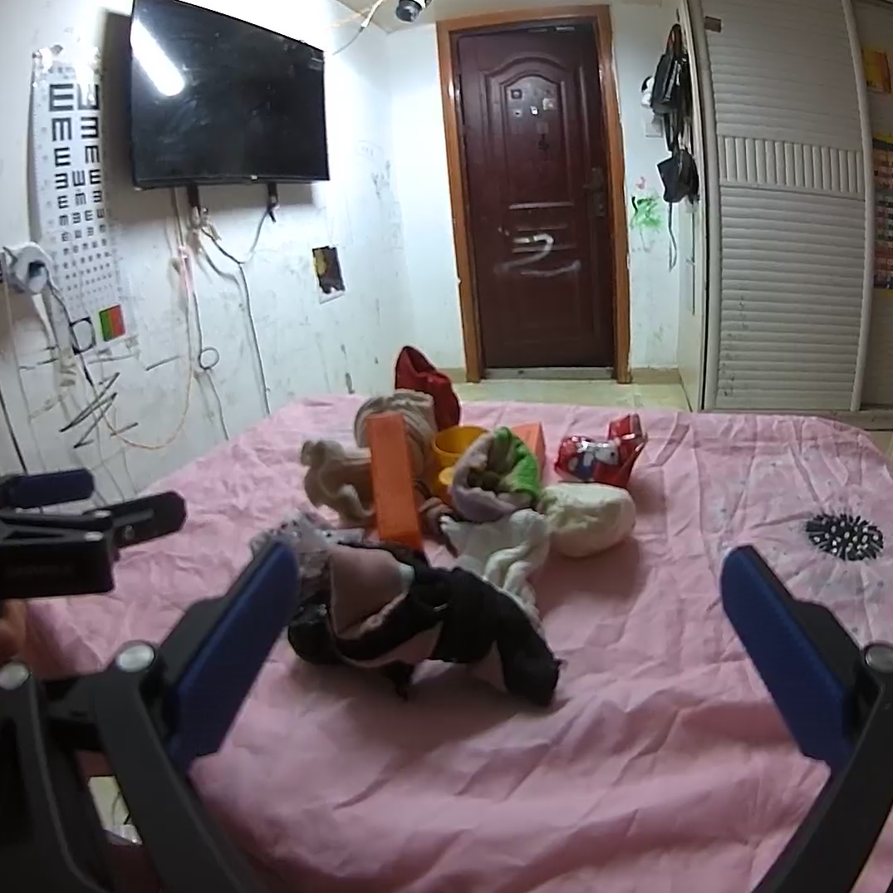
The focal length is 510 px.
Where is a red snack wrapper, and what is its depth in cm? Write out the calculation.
Pixel: (583, 459)
Opposite edges: (563, 473), (645, 444)
Size in the image = √((645 - 563)² + (473 - 444)²) = 87 px
True size ≈ 5.7 cm
Depth = focal length · true size / size in the image = 510 · 5.7 / 87 = 33.4 cm
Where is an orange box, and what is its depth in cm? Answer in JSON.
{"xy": [385, 429], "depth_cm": 31.6}
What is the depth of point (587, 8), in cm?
198.5
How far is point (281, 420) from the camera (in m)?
0.491
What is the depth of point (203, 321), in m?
1.242
